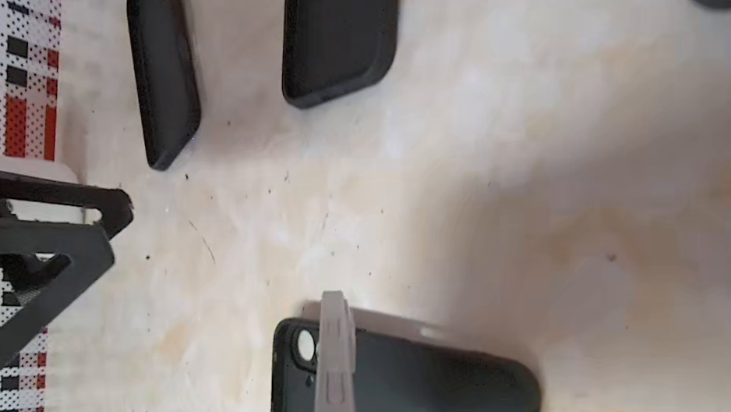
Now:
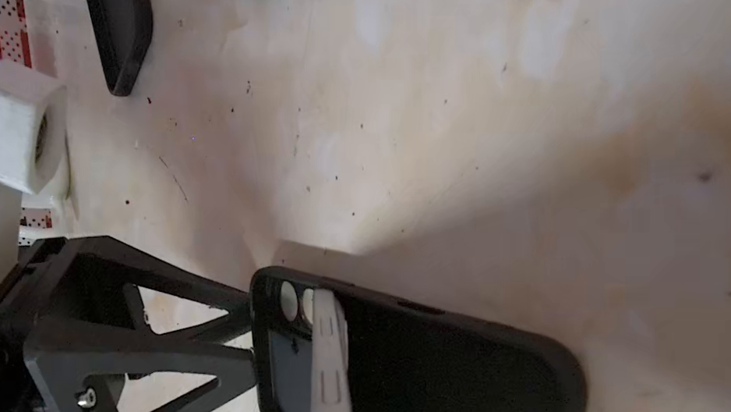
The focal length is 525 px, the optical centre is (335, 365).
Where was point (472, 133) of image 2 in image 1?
[466, 222]
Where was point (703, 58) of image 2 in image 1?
[608, 190]
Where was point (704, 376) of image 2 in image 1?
[613, 380]
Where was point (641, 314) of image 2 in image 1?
[575, 342]
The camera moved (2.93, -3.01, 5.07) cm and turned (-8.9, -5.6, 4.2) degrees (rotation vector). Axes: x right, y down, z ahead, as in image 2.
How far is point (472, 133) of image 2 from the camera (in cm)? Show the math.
In image 1: (466, 222)
Lens distortion: small, but non-square pixels can throw off triangulation
Depth by eye: about 14.0 cm
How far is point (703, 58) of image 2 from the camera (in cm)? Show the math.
In image 1: (608, 190)
Lens distortion: small, but non-square pixels can throw off triangulation
Depth by eye: about 9.7 cm
